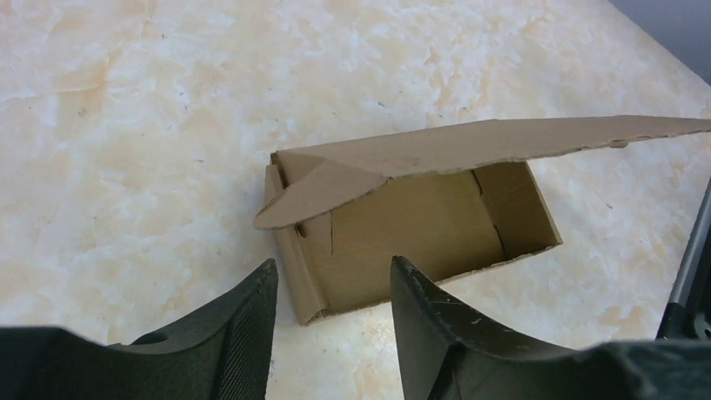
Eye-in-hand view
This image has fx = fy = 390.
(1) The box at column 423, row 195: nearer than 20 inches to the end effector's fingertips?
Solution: yes
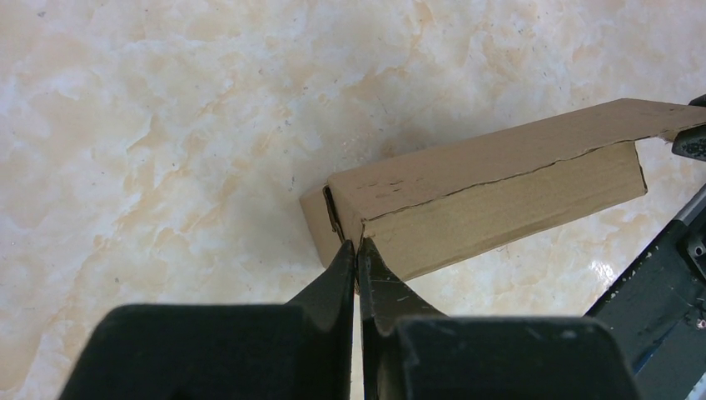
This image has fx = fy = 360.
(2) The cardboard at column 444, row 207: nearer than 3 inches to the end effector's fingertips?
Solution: yes
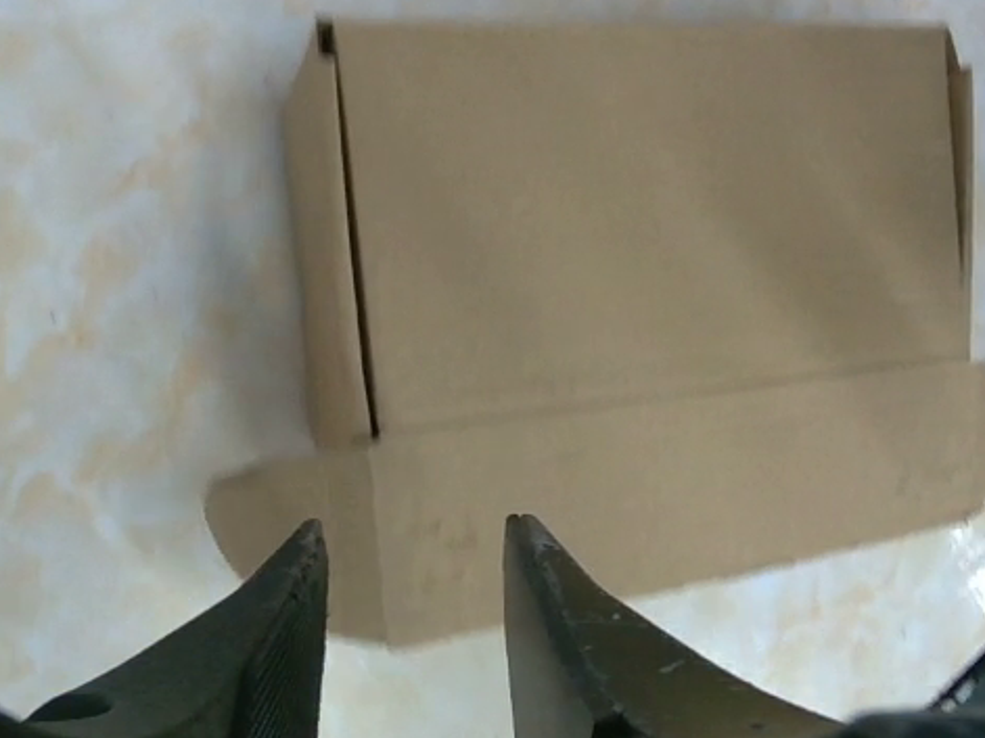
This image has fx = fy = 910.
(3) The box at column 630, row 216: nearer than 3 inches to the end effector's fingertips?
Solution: no
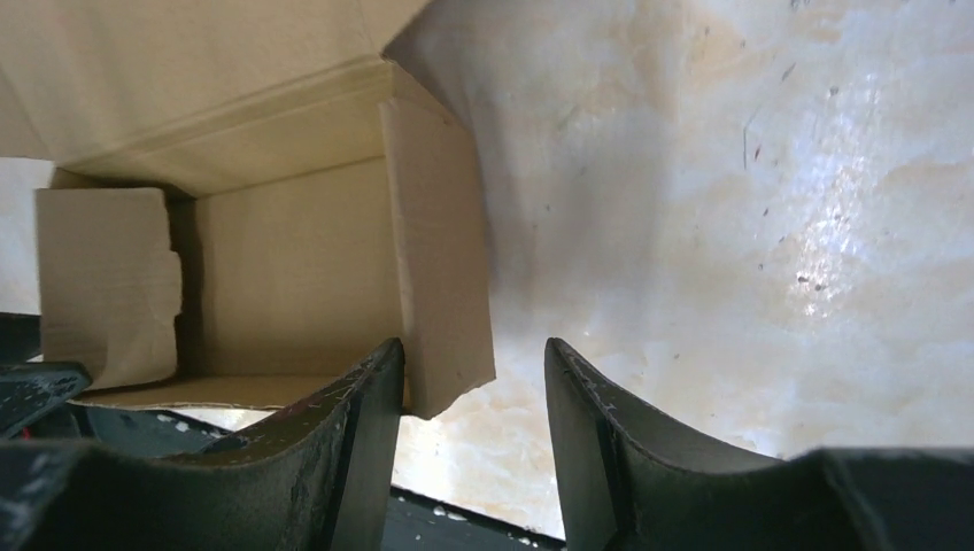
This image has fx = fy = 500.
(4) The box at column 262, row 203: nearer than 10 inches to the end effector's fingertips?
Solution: yes
